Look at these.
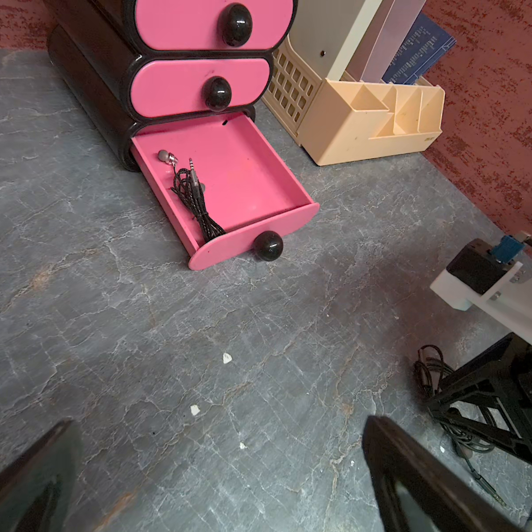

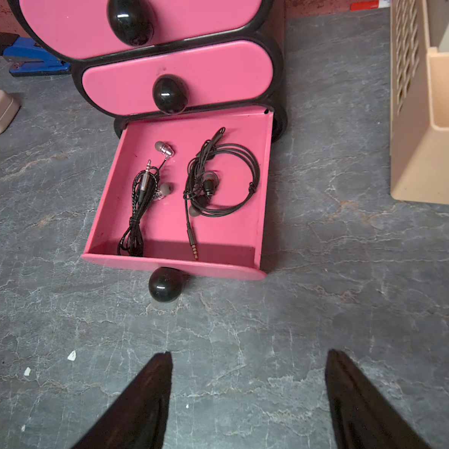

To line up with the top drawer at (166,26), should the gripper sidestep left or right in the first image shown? left
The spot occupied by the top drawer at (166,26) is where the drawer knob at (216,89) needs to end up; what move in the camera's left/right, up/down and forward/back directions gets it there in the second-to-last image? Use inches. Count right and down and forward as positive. [-1.5, -0.6, -2.3]
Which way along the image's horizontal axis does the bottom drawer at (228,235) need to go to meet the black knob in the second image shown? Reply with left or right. left
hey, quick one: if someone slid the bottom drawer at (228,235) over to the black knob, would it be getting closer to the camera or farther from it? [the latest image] closer
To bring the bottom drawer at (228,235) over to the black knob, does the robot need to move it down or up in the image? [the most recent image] up
